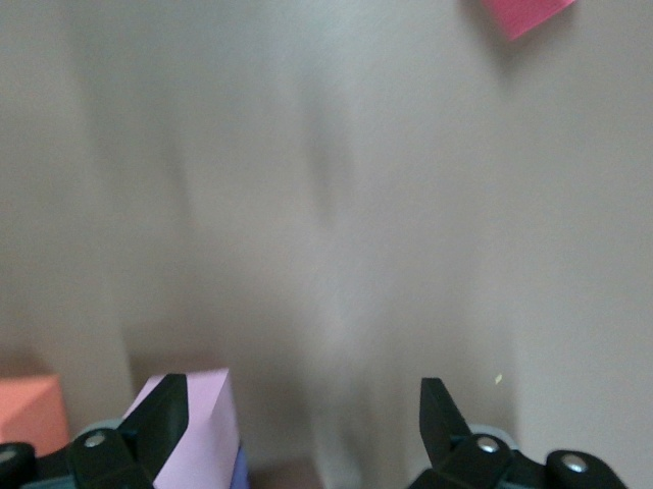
Operator: How far do the fingertips need to slide left or right to match up with the pink block at [517, 15]?
(A) left: 12.3 cm
(B) right: 12.3 cm
Robot: B
Operator: The gripper must shift which way to line up with the orange block at [33, 412], left or right?
(A) right
(B) left
Robot: B
Operator: From the fingertips, how far forward (along the gripper axis) is the pink block at [517, 15]?
(A) 40.9 cm
(B) 8.8 cm
(C) 14.7 cm
(D) 24.5 cm
Robot: B
Operator: How far must I push the gripper forward so the fingertips line up with the orange block at [33, 412]?
(A) 5.5 cm
(B) 16.1 cm
(C) 9.5 cm
(D) 27.6 cm
Robot: C
